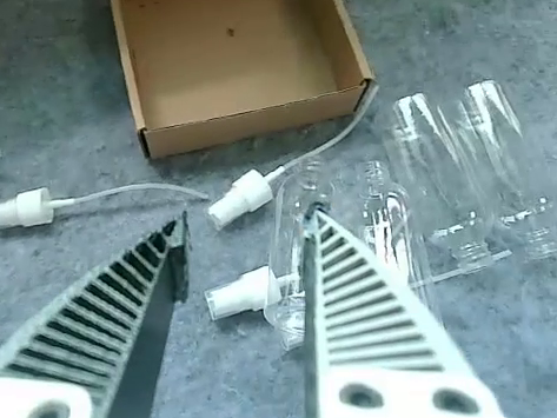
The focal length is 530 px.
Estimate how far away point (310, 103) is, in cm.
34.6
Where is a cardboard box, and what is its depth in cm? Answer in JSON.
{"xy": [232, 47], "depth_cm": 41.0}
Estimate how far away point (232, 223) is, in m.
0.345
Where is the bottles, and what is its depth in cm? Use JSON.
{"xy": [432, 164], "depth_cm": 35.3}
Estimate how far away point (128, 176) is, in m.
0.369
